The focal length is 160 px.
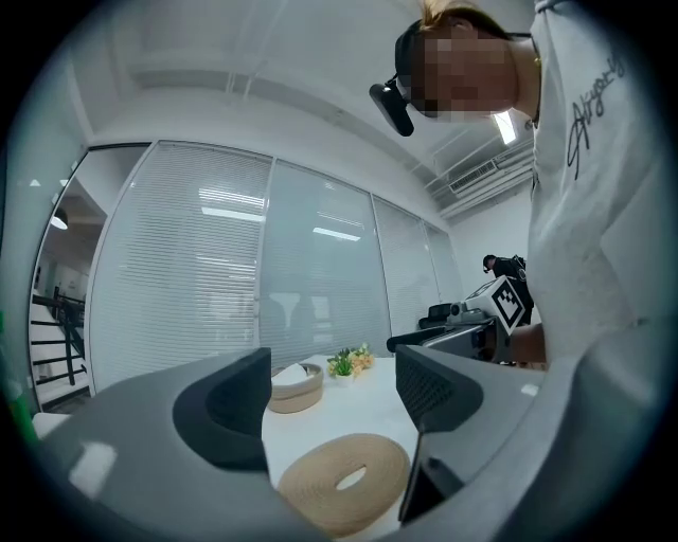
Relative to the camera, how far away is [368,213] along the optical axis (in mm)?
1605

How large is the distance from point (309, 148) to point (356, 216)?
897 millimetres

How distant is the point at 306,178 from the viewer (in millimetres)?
1304

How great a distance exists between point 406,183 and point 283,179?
6.869ft

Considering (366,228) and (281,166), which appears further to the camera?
(366,228)

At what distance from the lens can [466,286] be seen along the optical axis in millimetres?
2518

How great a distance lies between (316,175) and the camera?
1371 mm

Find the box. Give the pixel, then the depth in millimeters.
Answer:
(297, 390), 348 millimeters

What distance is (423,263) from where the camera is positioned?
1.943 meters

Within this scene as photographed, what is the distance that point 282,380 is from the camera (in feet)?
1.266

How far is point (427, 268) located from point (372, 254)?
101.5 cm

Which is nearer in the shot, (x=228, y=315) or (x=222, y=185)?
(x=228, y=315)

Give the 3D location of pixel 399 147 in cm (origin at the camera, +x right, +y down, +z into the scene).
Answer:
(101.7, -207.5, 221.6)

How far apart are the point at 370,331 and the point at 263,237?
1069 mm

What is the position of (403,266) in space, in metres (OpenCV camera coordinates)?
(0.695, -0.040, 1.682)

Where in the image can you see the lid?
[317,493]

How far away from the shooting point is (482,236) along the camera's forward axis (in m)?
2.407

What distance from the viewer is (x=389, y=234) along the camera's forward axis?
169.7 cm

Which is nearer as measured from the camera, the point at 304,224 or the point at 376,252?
the point at 304,224
